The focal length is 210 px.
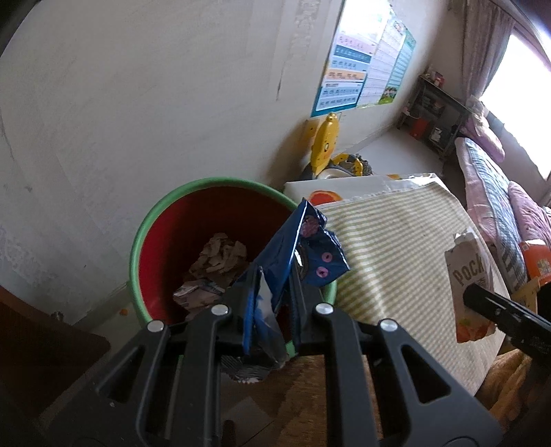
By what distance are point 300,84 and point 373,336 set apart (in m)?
0.625

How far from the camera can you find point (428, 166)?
63.02 inches

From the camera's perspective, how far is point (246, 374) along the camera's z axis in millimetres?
87

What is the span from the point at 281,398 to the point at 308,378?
0.037 m

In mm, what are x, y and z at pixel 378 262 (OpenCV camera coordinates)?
(159, 70, 291)

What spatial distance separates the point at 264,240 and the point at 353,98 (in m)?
0.841

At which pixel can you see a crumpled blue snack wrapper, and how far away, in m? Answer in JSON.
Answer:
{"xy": [303, 251], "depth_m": 0.144}

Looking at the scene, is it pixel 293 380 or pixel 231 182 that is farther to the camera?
pixel 231 182

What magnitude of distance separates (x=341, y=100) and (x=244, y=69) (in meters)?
0.551

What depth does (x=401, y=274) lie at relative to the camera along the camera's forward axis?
0.280 meters

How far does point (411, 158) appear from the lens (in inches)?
62.35

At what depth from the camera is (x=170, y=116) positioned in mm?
329

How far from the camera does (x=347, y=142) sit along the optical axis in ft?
3.739

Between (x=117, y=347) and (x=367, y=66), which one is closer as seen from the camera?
(x=117, y=347)

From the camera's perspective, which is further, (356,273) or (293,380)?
(356,273)

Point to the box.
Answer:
[468,272]

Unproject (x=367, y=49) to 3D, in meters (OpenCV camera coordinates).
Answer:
(0.383, -0.682, 0.600)

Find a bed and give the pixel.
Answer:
(499, 206)

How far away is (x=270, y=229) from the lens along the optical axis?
0.325m

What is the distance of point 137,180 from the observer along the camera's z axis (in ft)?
1.190
